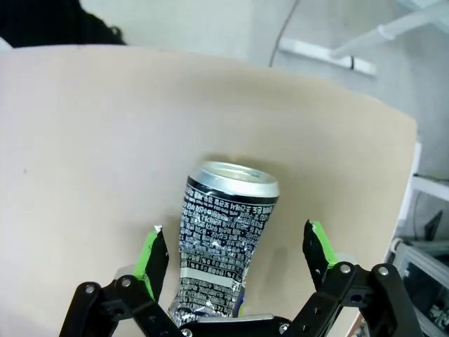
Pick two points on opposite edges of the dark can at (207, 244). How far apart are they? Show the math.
Physical size: about 3.6 cm
Edges: (180, 239), (252, 253)
Size in pixels = sqrt((252 - 180)^2 + (253 - 239)^2) = 73 px
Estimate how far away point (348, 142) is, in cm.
14.5
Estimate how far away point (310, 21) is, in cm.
79.6
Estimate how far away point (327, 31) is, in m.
0.80
